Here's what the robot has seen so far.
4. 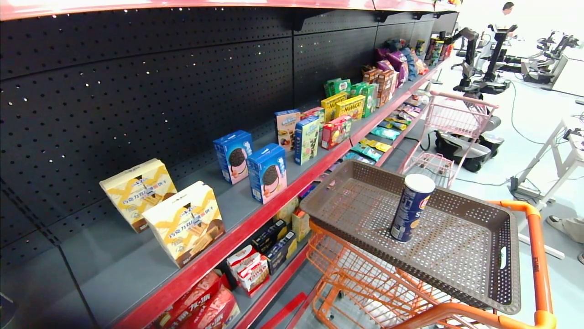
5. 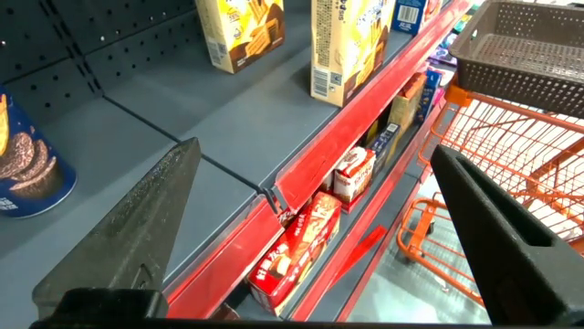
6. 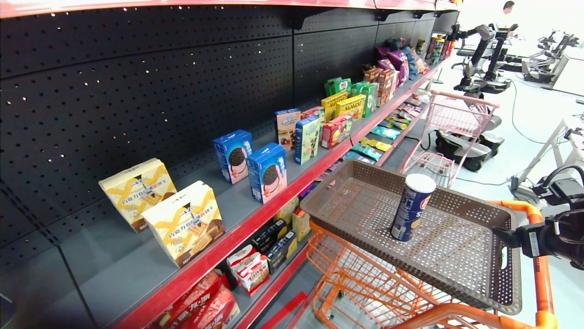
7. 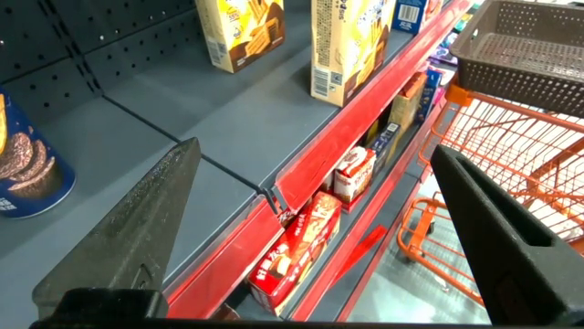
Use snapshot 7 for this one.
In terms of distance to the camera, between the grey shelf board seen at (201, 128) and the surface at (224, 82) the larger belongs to the surface at (224, 82).
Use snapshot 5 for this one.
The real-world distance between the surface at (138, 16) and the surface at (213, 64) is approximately 111 mm.
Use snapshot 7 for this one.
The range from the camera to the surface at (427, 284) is 1155 mm.
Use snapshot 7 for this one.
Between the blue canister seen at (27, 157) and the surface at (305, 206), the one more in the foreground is the blue canister seen at (27, 157).
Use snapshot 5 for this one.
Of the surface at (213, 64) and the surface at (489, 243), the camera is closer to the surface at (489, 243).
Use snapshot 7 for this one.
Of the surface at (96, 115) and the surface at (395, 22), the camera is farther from the surface at (395, 22).
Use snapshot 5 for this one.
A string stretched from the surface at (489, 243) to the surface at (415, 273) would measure 1225 mm.
